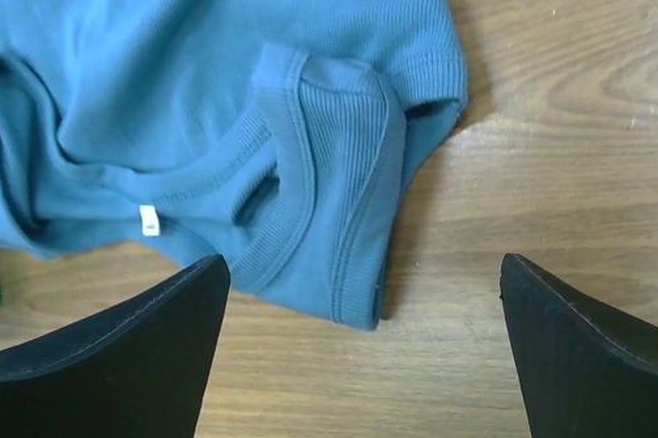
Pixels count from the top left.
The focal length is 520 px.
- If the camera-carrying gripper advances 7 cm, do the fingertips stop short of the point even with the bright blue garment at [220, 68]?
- Yep.
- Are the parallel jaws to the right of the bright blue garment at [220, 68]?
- Yep.
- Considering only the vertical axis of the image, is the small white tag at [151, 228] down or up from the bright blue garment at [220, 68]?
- Down.
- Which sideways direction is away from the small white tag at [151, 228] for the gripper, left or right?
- Right.
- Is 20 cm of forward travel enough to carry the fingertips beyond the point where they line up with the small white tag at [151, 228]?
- Yep.
